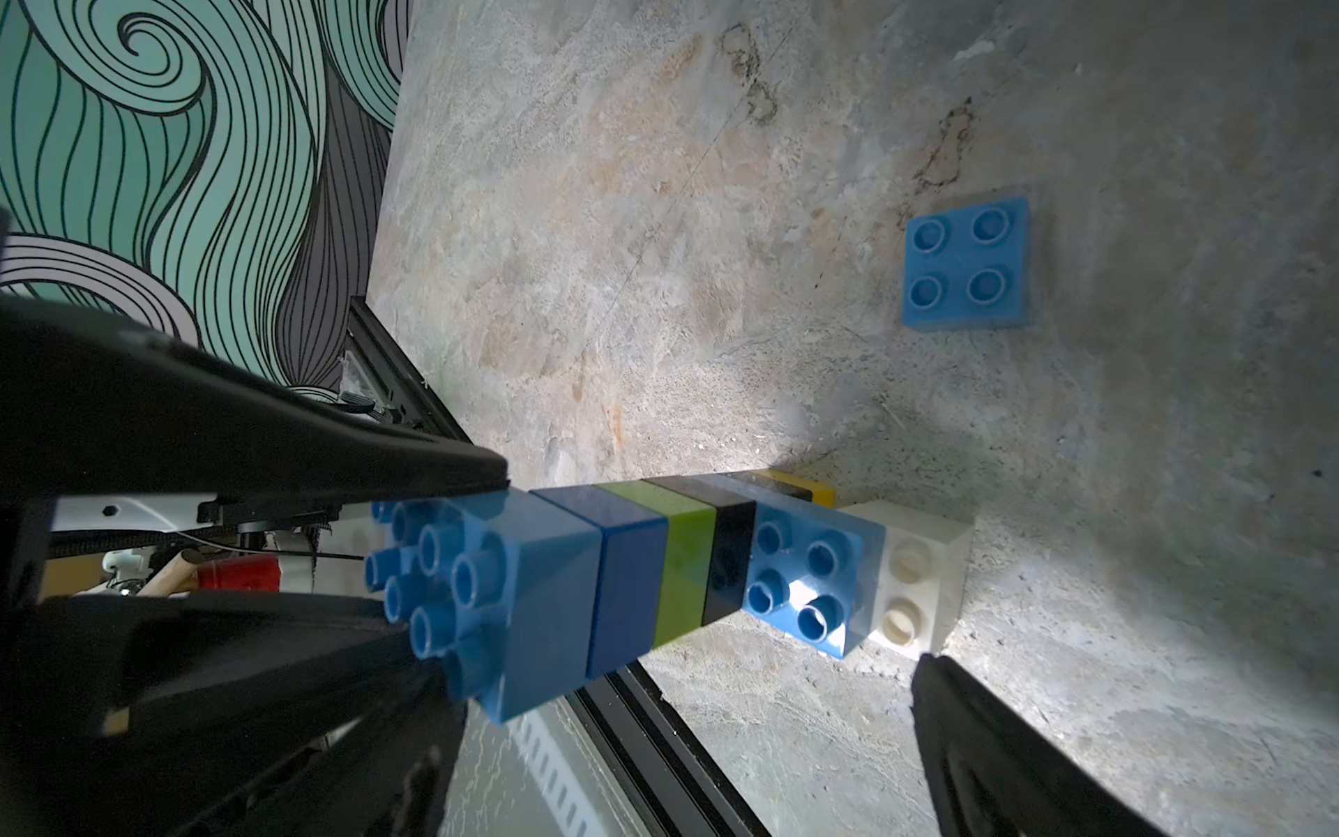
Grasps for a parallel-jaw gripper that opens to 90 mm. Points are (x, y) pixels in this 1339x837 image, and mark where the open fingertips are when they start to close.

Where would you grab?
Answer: [[878, 287], [1080, 259]]

